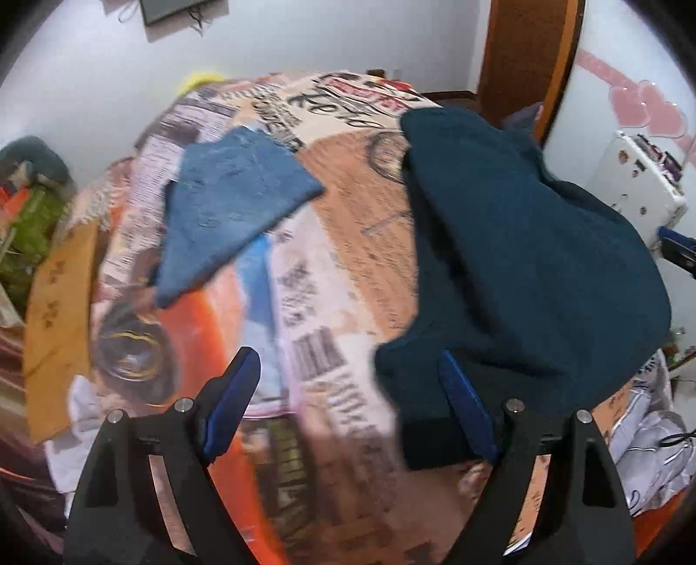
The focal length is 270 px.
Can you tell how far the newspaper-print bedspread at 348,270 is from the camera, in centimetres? 21 cm
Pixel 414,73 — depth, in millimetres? 1497 mm
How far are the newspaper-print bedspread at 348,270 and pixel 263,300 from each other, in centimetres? 8 cm
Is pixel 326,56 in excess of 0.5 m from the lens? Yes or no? yes
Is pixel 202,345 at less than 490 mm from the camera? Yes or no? yes
